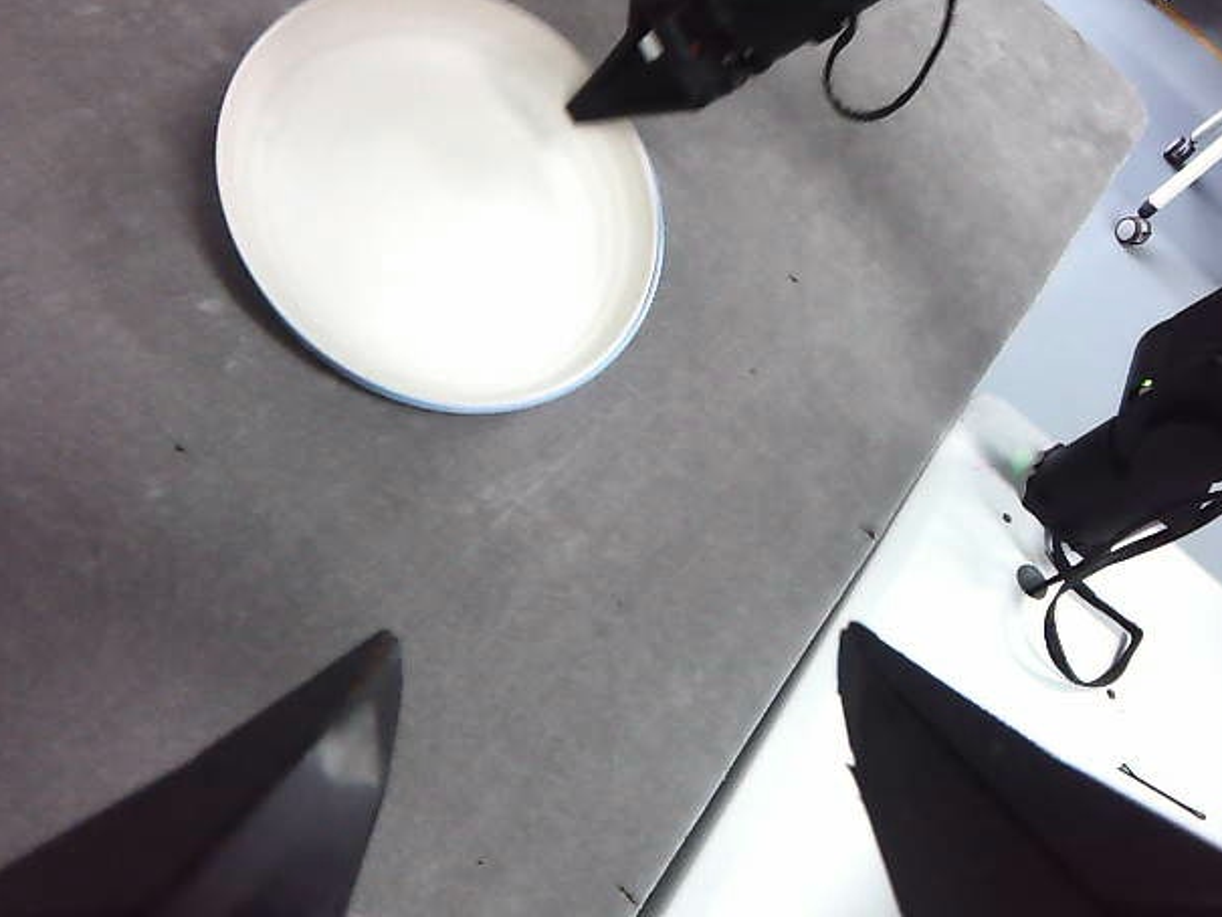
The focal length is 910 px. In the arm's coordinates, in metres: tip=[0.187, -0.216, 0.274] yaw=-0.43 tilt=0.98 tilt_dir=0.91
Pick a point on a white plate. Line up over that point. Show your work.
White plate: at (429, 190)
Going straight down, the gripper lands at: (393, 891)
Gap right in the picture ≈ -0.027 m, ignoring height (the point only appears right of the landing spot because of the viewpoint)
Gap up in the picture ≈ 0.321 m
Picture right, in the arm's axes = (cos(yaw), sin(yaw)) = (cos(-0.43), sin(-0.43)) = (0.909, -0.417)
Picture up, in the arm's axes = (-sin(yaw), cos(yaw)) = (0.417, 0.909)
Move = gap right × picture right + gap up × picture up = -0.027 × (0.909, -0.417) + 0.321 × (0.417, 0.909) = (0.109, 0.303) m
Goal = tip + move = (0.187, -0.216) + (0.109, 0.303) = (0.296, 0.087) m
Distance to move = √(0.109² + 0.303²) = 0.322 m
Lined up before the move (within 0.02 m)? 0.322 ≥ 0.02, so no
